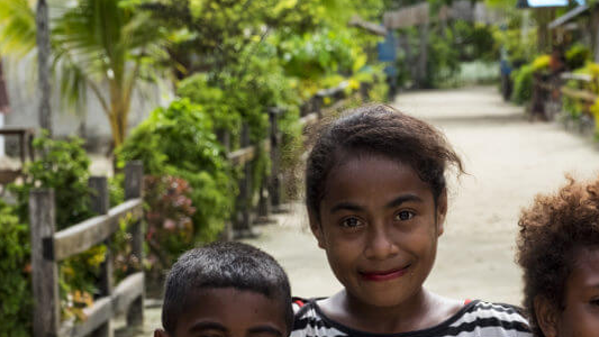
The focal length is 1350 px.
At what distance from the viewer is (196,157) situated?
10.0m

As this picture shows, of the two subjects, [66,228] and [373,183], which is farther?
[66,228]

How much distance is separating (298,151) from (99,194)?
16.6 feet

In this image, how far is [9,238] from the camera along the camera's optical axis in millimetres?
6454

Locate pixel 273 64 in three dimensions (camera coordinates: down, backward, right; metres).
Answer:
(-1.18, -15.46, -0.29)

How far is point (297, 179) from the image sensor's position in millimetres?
2648

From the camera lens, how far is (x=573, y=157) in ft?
69.9

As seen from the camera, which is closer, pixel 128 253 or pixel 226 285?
pixel 226 285

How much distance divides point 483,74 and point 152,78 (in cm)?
4168

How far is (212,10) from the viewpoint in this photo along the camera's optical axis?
46.7 feet

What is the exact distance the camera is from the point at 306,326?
2.30 meters

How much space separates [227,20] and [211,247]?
12.0 meters

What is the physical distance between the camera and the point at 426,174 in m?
2.29

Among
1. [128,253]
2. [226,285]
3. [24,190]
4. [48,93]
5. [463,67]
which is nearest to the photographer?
[226,285]

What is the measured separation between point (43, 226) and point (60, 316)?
0.53 m

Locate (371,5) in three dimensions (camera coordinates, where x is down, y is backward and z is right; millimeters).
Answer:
(-3274, -27089, 1444)

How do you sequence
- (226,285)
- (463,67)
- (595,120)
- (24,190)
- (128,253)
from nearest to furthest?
(226,285), (24,190), (128,253), (595,120), (463,67)

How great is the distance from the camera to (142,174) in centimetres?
850

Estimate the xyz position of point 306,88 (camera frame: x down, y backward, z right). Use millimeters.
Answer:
(-1160, -19559, 100)

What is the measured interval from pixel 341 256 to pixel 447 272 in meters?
8.39

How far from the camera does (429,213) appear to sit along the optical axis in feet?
7.52

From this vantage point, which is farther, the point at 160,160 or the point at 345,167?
the point at 160,160

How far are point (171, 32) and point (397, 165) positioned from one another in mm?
12808
